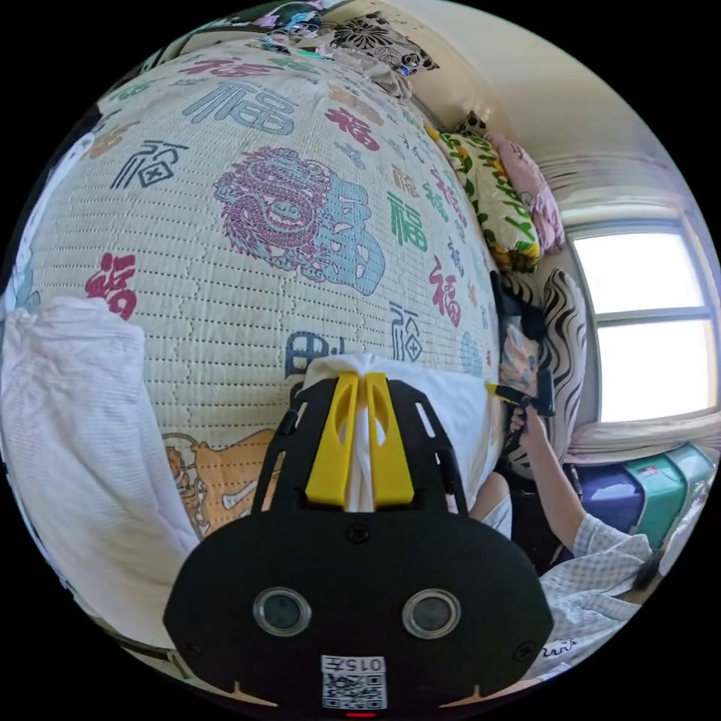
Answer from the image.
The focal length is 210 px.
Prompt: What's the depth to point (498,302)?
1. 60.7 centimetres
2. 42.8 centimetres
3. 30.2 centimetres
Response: 1.

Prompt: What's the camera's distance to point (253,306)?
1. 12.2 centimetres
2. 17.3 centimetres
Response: 1.

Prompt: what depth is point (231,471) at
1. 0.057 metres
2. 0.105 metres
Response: 2.

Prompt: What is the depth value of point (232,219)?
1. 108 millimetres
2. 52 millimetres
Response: 1.

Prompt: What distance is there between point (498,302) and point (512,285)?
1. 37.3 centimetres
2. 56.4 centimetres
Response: 1.

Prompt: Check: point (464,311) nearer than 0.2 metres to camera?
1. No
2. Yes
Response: 1.

